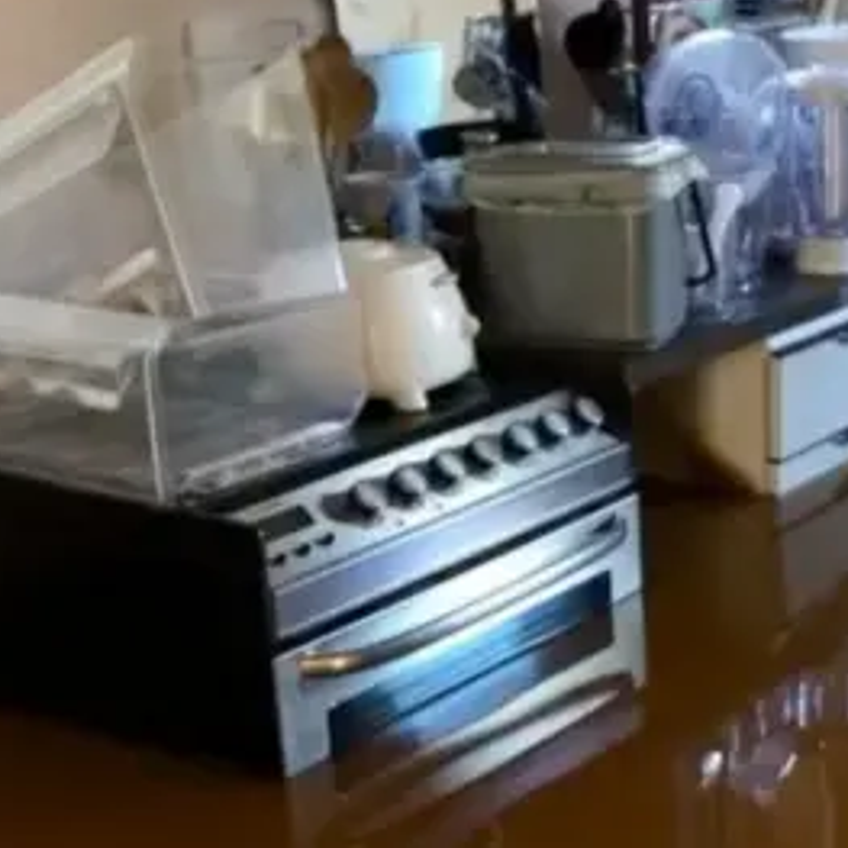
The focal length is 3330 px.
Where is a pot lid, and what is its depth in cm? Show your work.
Pixel: (581, 172)
Opposite edges: (465, 175), (701, 169)
Apparent size = sqrt((701 - 465)**2 + (175 - 169)**2) = 236 px
Physical size ~ 23.0 cm
Distance from the camera = focal length * physical size / apparent size = 3330 * 23.0 / 236 = 324.5 cm
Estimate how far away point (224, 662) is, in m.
2.861
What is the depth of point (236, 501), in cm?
287.0
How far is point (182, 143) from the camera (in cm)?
302.1
